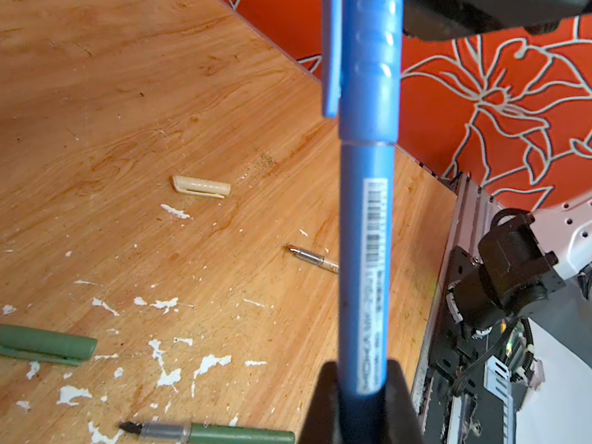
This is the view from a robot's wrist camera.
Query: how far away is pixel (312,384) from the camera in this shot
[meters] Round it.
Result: 0.37 m
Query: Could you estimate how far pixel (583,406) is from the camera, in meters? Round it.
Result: 0.48 m
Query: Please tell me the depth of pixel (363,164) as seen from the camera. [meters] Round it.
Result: 0.07 m
